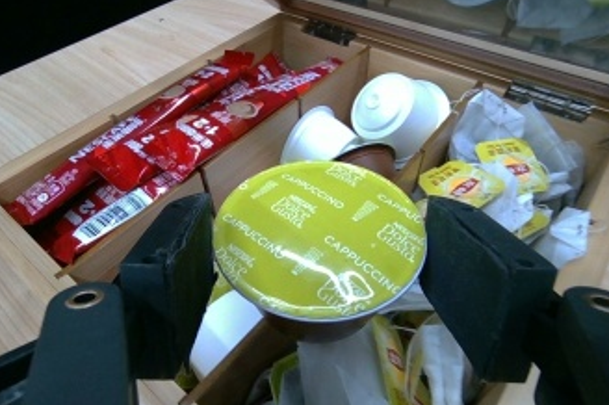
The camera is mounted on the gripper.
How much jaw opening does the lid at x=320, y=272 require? 4.5 centimetres
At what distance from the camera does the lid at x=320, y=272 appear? 7.9 centimetres
